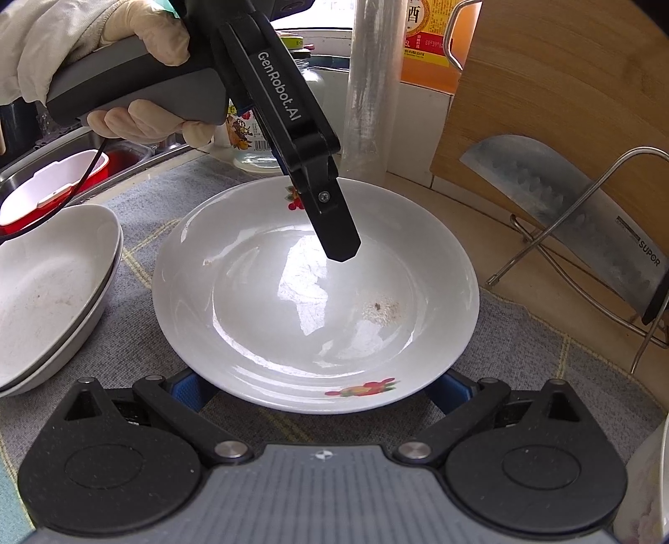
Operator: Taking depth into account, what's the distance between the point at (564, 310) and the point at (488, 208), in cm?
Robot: roughly 13.4 centimetres
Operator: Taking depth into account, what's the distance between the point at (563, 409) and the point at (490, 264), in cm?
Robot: roughly 18.2 centimetres
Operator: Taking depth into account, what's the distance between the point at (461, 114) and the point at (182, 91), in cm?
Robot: roughly 18.1 centimetres
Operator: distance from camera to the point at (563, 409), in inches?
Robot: roughly 2.4 inches
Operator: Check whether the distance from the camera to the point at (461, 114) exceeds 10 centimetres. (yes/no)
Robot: yes
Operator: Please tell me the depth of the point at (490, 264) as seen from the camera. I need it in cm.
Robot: roughly 22.3 centimetres
